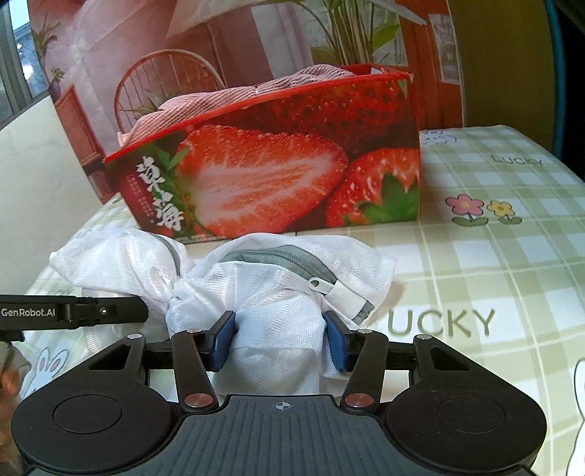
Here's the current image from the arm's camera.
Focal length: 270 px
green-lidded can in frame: no
closer: the point at (x=351, y=266) or the point at (x=464, y=90): point at (x=351, y=266)
spatial distance the point at (x=373, y=101) to the red strawberry-printed box near (x=293, y=176) (centimetres): 9.0
the counter near (x=494, y=256) range from camera (centimetres): 16.7
